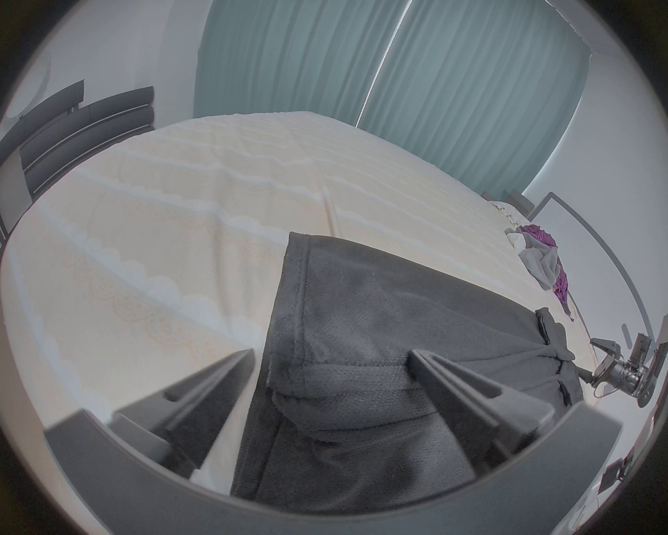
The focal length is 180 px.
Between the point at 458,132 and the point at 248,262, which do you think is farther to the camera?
the point at 458,132

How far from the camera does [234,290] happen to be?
9.4cm

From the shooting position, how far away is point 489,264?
25.6 centimetres

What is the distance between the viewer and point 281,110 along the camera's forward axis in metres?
1.15

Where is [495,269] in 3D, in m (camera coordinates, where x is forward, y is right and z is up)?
(0.254, 0.289, -0.003)

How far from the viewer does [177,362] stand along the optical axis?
6.5 cm

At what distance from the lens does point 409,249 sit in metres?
0.18

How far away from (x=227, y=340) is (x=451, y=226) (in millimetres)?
364

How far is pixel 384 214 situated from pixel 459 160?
63.75 inches

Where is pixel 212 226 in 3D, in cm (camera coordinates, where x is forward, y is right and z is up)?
(11.6, -9.0, 3.1)

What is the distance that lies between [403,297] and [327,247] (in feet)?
0.22

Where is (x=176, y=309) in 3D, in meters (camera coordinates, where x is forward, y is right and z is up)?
(0.076, -0.085, -0.022)

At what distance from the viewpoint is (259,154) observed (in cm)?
22.1

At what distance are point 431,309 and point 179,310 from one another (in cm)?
16.5

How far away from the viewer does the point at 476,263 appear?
0.768 feet

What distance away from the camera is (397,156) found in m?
0.62

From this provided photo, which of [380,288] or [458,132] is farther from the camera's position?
[458,132]

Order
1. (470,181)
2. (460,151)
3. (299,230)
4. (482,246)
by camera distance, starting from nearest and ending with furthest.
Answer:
1. (299,230)
2. (482,246)
3. (460,151)
4. (470,181)

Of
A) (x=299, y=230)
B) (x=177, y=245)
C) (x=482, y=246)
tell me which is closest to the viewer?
(x=177, y=245)

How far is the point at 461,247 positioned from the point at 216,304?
0.32 metres

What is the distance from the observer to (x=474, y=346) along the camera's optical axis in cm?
11.6

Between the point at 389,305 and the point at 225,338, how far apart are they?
3.90 inches

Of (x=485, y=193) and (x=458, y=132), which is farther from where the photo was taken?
(x=485, y=193)
